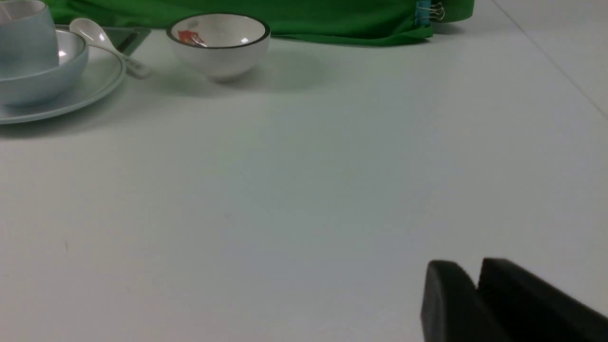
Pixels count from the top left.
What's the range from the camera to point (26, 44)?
39.1 cm

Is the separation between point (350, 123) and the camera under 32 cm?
no

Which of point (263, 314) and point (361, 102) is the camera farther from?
point (361, 102)

